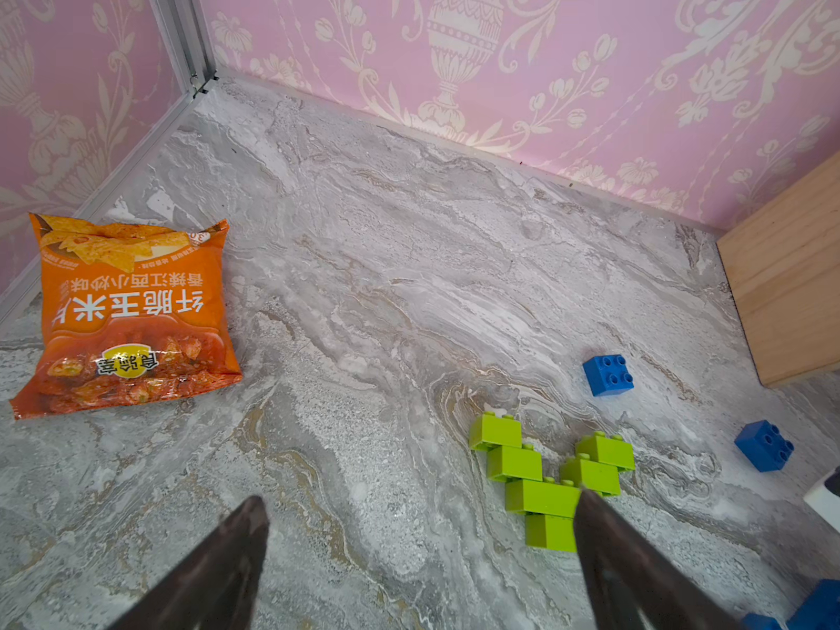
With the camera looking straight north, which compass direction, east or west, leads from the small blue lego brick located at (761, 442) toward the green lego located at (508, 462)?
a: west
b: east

a

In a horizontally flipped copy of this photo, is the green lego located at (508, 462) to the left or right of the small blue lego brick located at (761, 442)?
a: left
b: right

b

